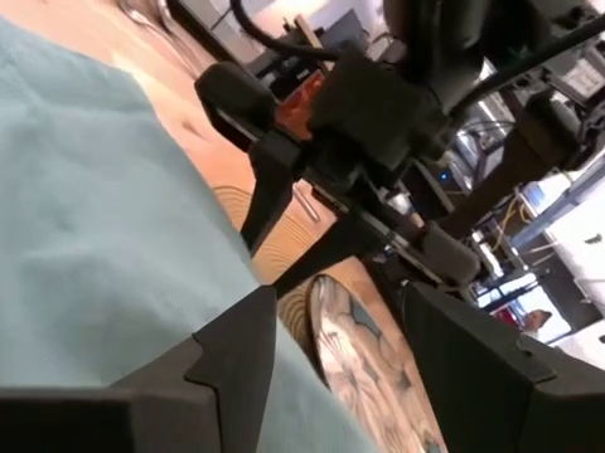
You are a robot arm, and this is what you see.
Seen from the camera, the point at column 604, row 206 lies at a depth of 3515 mm.
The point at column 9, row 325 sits 111 mm from the camera.
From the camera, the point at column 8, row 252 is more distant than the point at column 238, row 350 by 52 mm.
